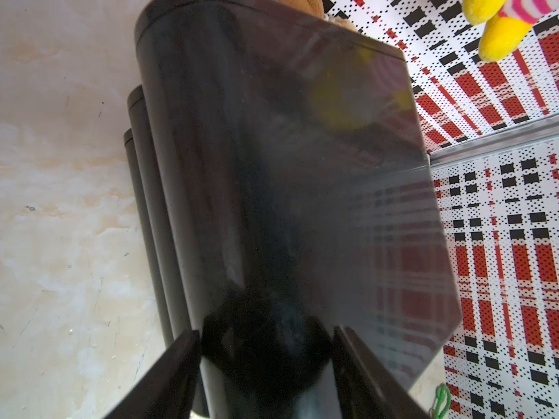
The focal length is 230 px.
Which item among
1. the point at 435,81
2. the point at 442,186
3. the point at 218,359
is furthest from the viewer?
the point at 442,186

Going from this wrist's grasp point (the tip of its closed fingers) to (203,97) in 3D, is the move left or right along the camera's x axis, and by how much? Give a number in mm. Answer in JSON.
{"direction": "left", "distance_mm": 24}

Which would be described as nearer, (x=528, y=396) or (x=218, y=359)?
(x=218, y=359)

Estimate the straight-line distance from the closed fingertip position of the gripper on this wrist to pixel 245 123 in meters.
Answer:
0.083

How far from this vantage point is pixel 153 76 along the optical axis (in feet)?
0.317

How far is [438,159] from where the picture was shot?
666 mm

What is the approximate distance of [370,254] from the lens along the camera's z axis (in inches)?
5.19

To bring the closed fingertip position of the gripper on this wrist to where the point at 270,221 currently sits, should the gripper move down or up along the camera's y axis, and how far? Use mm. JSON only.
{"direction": "up", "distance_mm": 45}

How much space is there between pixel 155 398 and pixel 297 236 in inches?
2.62

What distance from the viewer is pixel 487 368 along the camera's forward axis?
1.805ft

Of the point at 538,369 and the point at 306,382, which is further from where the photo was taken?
the point at 538,369

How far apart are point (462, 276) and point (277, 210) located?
0.696 m

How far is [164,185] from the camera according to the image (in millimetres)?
101

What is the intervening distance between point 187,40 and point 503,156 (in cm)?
73.2

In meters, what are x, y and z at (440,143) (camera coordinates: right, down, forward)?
(0.404, -0.157, 0.624)

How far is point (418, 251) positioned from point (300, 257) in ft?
0.360

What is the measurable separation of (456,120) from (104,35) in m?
0.646

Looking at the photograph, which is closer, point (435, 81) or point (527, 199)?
point (435, 81)

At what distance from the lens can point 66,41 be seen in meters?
0.200

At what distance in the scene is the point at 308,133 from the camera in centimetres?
11.7

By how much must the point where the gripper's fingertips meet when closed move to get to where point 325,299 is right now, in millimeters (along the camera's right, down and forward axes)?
(26, -14, 6)

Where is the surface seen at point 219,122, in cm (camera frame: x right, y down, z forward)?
(-2.4, -3.2, 9.2)

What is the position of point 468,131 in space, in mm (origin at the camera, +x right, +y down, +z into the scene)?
(432, -168, 572)

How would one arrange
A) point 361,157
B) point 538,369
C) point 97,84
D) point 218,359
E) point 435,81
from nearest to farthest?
point 218,359, point 361,157, point 97,84, point 435,81, point 538,369

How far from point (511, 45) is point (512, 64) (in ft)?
0.711

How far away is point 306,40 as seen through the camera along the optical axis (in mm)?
125

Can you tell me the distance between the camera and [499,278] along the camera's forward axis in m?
0.555
